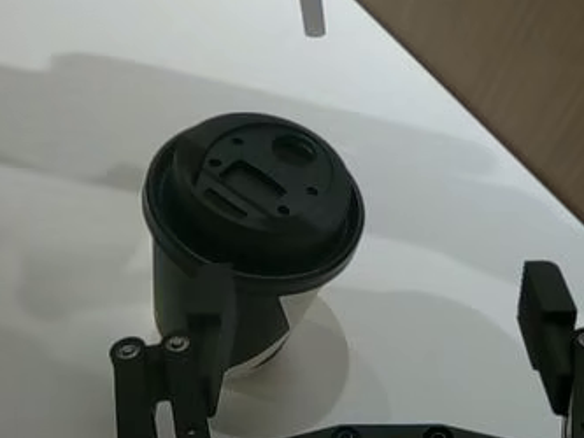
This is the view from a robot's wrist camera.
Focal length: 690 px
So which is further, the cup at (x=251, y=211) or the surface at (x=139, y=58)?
The surface at (x=139, y=58) is further.
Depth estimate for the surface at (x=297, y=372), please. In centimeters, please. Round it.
That's 34 cm.
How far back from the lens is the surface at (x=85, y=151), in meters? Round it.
The surface at (x=85, y=151) sits about 0.39 m away.
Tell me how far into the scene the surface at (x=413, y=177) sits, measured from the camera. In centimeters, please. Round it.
Maybe 45 cm.
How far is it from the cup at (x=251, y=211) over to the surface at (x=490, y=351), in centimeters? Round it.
Roughly 19 cm in a straight line.
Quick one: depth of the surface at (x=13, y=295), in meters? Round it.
0.33 m from the camera.
